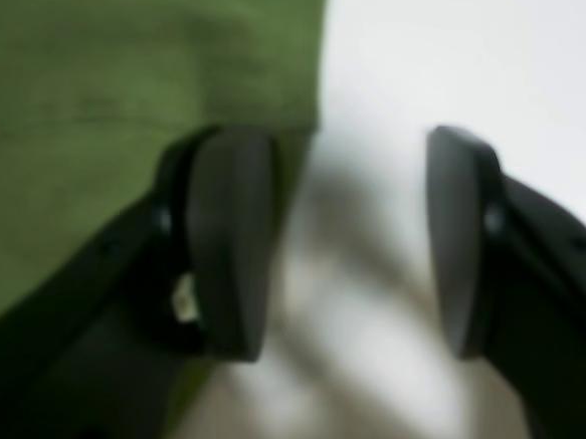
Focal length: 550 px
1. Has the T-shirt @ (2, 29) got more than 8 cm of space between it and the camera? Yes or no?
yes
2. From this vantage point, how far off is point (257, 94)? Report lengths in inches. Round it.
6 in
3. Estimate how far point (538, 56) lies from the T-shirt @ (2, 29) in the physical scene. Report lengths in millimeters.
147 mm
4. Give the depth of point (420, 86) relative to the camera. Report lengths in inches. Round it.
5 in
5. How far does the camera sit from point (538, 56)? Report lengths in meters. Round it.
0.12 m
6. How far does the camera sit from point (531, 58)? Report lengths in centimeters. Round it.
12 cm
